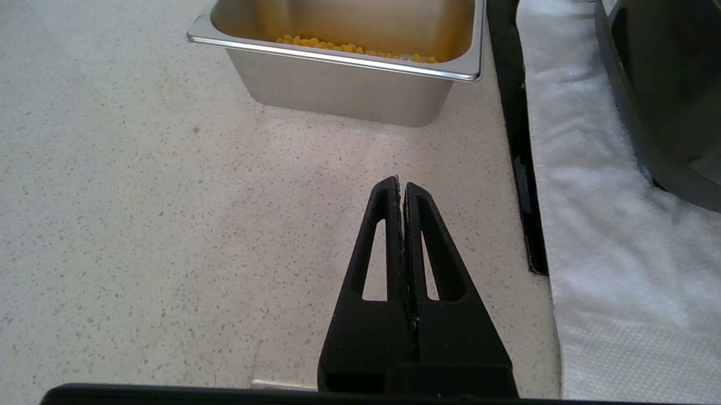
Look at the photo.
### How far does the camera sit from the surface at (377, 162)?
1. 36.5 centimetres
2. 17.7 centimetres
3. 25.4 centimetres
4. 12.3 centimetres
1. 36.5 centimetres

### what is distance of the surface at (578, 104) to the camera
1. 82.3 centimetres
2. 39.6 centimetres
2. 39.6 centimetres

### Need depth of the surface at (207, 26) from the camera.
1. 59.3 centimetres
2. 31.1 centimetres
2. 31.1 centimetres

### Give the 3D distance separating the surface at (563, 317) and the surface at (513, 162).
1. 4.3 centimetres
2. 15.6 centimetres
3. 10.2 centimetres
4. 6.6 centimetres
2. 15.6 centimetres

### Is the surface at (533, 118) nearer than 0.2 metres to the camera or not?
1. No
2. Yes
1. No

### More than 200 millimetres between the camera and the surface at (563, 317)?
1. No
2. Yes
2. Yes

